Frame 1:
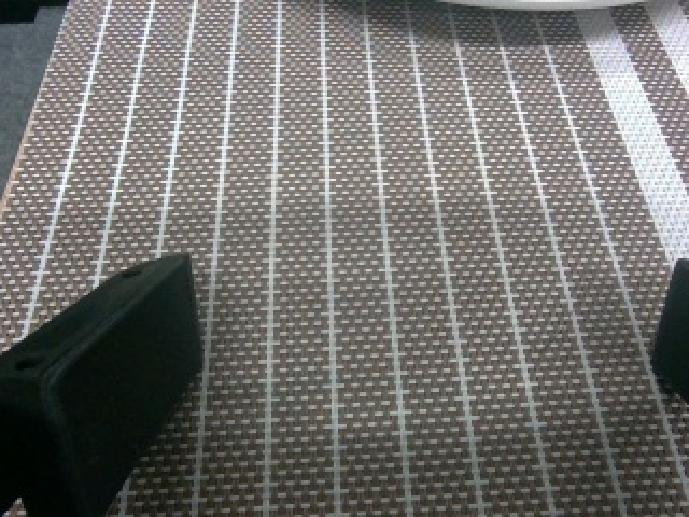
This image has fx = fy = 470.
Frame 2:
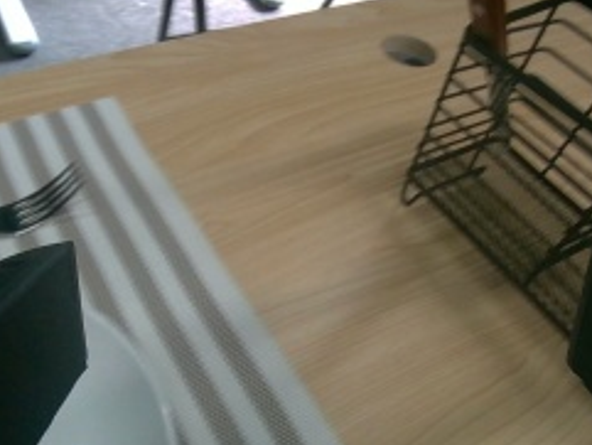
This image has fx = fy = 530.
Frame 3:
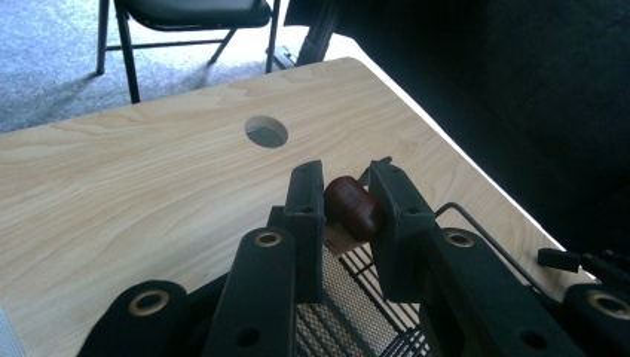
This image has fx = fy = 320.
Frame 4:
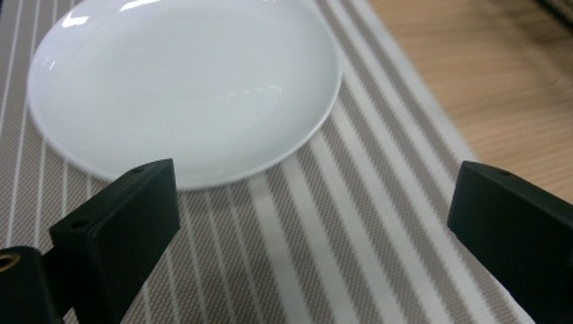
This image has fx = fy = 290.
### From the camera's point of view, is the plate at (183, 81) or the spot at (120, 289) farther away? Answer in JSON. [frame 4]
{"value": "plate at (183, 81)"}

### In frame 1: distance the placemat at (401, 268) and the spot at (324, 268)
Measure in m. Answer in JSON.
{"value_m": 0.017}

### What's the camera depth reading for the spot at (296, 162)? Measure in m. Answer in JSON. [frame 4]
{"value_m": 0.185}

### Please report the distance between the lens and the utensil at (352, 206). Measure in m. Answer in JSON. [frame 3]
{"value_m": 0.090}

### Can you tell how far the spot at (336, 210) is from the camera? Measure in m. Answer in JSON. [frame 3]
{"value_m": 0.092}

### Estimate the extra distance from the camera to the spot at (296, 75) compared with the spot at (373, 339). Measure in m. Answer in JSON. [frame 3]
{"value_m": 0.184}

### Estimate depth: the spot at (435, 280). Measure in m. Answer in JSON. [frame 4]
{"value_m": 0.156}

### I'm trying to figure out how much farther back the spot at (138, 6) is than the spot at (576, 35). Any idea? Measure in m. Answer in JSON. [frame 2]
{"value_m": 1.053}

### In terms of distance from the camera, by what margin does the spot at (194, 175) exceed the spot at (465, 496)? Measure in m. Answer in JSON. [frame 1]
{"value_m": 0.034}

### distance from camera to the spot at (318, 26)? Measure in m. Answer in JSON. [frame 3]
{"value_m": 1.360}

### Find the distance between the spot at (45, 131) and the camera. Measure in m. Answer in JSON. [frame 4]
{"value_m": 0.163}

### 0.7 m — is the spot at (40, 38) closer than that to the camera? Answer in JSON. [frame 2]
{"value": false}

